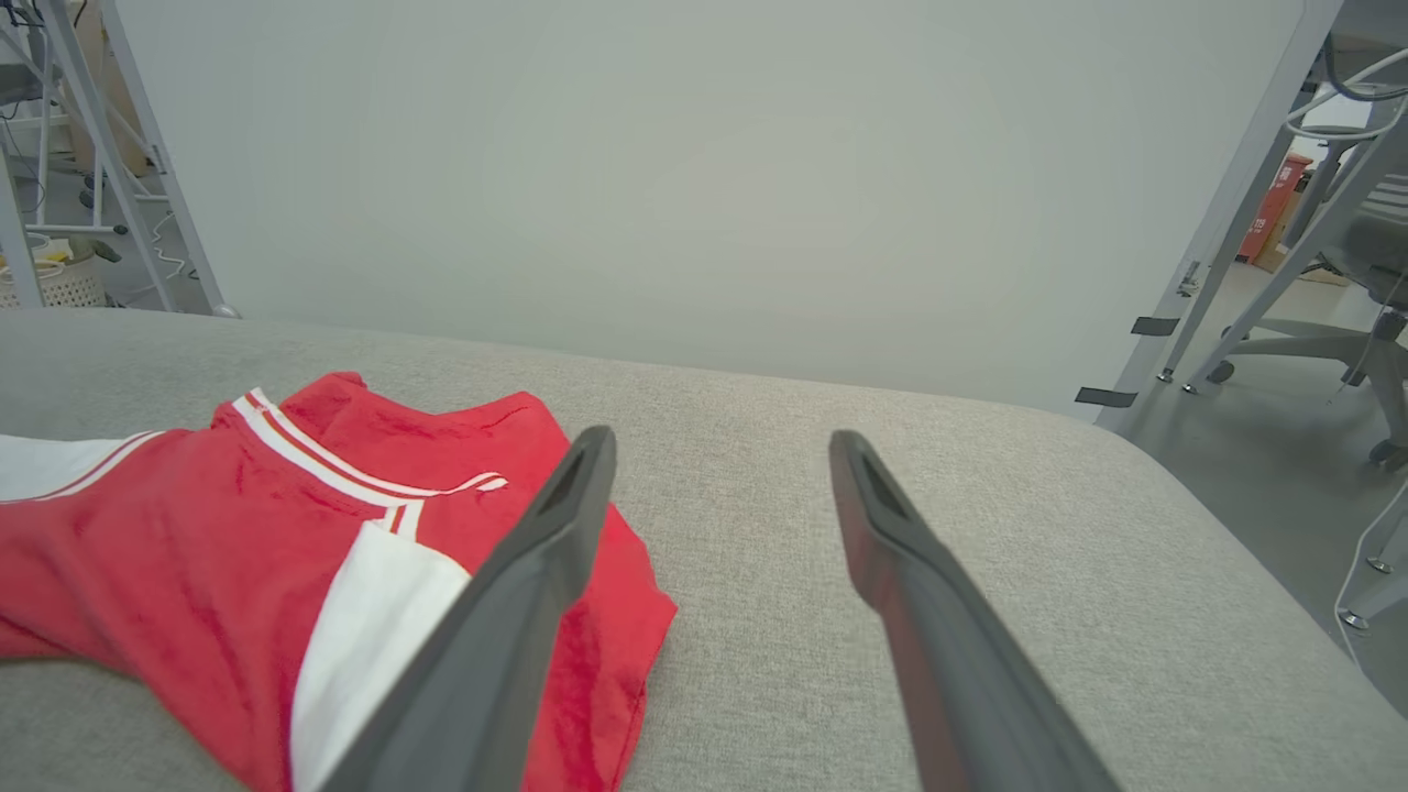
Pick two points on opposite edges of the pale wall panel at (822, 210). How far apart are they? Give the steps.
Actual span ≈ 118.0 cm
Edges: (190, 210), (1206, 210)
Span in the image = 1206 - 190 = 1016 px
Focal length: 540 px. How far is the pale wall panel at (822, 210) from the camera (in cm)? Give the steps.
Depth = focal length * actual span / span in the image = 540 * 118.0 / 1016 = 62.7 cm
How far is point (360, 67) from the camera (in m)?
0.556
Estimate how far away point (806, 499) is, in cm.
30.7
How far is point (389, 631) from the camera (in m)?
0.181
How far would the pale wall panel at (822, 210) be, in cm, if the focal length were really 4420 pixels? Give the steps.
Depth = focal length * actual span / span in the image = 4420 * 118.0 / 1016 = 513.3 cm
